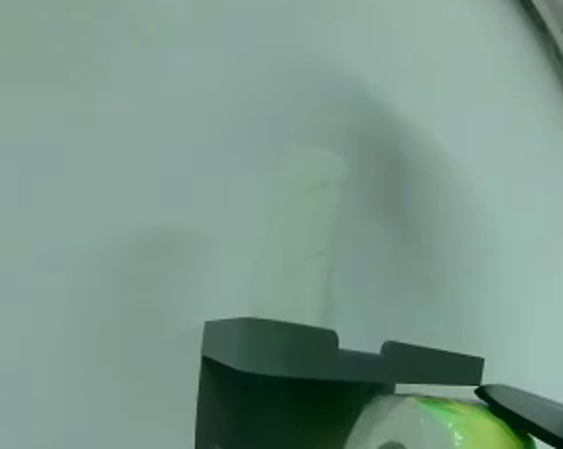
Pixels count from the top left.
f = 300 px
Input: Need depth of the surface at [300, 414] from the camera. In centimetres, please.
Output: Around 18.1 centimetres.
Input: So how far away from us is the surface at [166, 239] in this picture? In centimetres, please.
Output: It's 18.6 centimetres away.
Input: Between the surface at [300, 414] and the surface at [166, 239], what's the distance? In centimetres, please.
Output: I'd say 14.4 centimetres.
